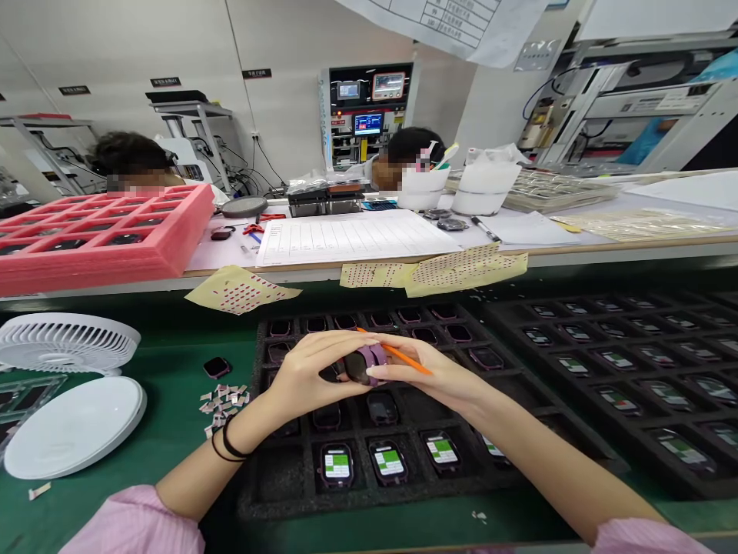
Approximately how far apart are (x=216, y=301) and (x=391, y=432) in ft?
1.172

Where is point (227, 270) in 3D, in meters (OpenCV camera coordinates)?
(-0.206, -0.012, 0.323)

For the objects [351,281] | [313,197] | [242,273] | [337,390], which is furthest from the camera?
[313,197]

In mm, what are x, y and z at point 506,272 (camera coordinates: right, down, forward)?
(212, -8, 449)

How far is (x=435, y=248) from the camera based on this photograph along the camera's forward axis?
39.1 centimetres

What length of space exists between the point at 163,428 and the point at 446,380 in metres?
0.423

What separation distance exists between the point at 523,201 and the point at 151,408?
843 millimetres

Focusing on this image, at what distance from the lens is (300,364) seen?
216mm

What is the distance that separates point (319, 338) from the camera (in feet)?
0.813

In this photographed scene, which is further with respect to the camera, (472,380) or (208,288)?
(208,288)

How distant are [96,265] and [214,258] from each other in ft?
0.472

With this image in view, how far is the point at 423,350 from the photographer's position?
0.865 feet

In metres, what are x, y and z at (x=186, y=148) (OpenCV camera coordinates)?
(-1.417, -1.342, 1.666)

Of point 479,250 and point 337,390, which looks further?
point 479,250

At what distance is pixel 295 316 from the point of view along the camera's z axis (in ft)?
1.683

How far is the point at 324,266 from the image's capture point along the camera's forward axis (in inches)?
13.88

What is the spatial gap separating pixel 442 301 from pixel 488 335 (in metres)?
0.131

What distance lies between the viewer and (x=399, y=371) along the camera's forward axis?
22.9 centimetres

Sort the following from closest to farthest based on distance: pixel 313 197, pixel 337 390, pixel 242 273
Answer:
pixel 337 390
pixel 242 273
pixel 313 197

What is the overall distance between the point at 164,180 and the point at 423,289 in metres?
1.138

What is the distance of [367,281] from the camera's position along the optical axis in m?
0.406

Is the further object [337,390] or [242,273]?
[242,273]

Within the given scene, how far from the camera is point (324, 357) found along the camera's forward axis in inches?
8.84
